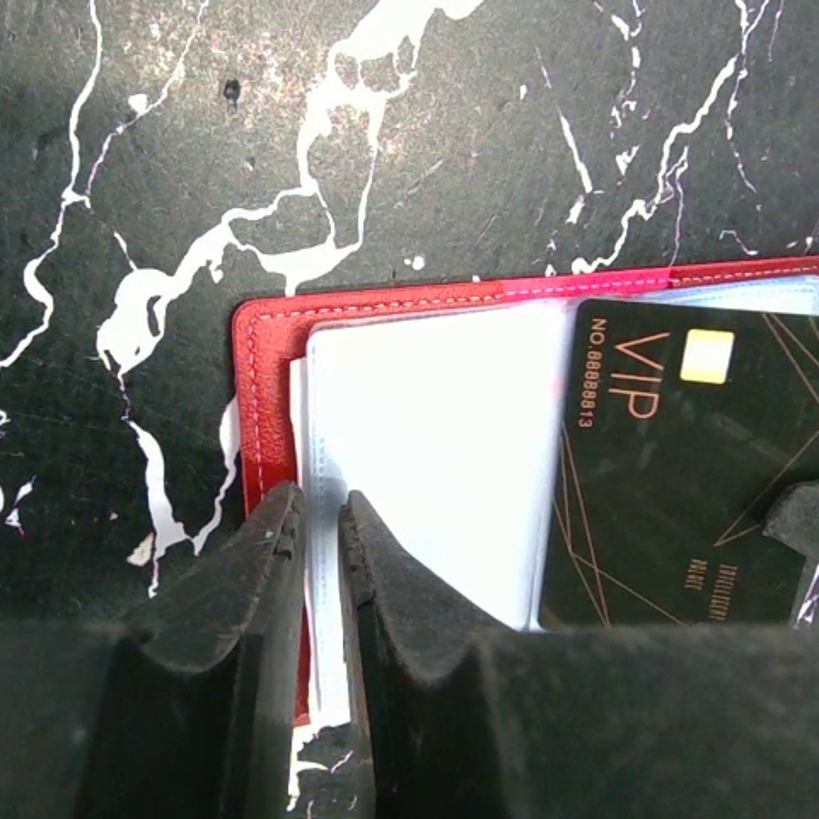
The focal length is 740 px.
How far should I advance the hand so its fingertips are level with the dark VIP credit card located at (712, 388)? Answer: About 1.9 centimeters.
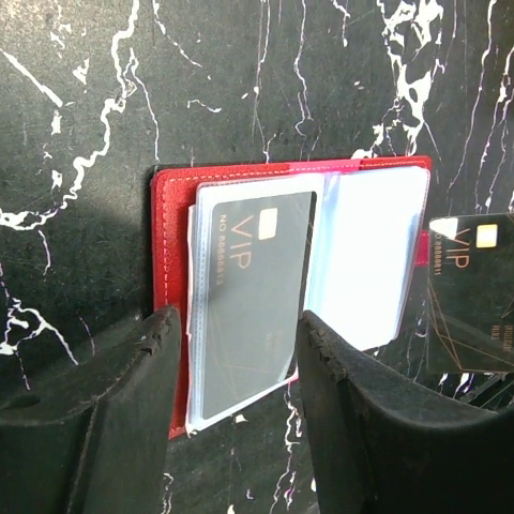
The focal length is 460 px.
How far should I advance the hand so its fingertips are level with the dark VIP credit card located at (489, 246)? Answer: About 6.3 centimeters.
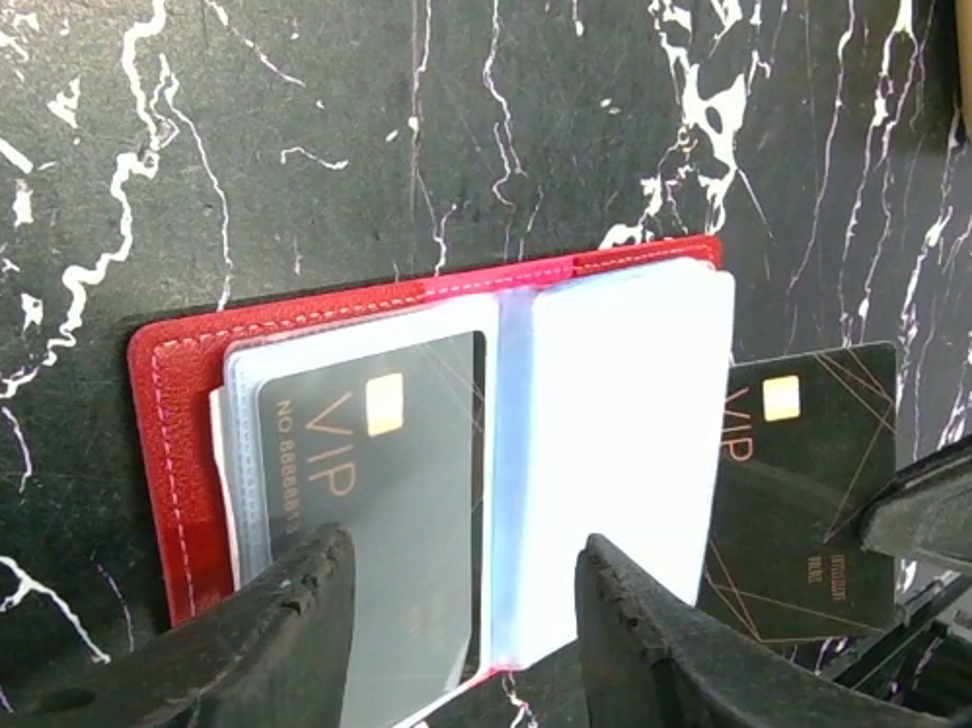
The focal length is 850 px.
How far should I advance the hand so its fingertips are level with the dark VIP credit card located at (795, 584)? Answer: About 3.3 centimeters.
